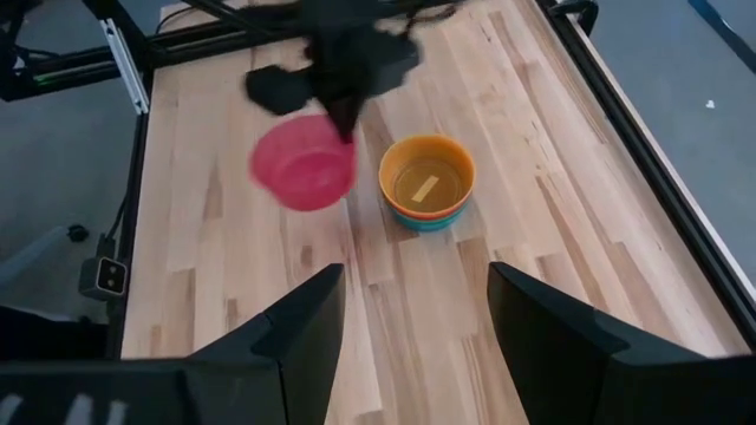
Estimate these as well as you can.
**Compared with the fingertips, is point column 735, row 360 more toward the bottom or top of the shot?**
Point column 735, row 360 is nearer the bottom of the shot than the fingertips.

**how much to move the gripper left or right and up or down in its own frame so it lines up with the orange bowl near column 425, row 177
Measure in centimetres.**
It's 4.6 centimetres to the right and 8.8 centimetres down.

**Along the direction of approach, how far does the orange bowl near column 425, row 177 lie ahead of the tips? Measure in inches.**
17.0 inches ahead.

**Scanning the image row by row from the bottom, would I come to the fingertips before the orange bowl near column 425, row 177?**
Yes.

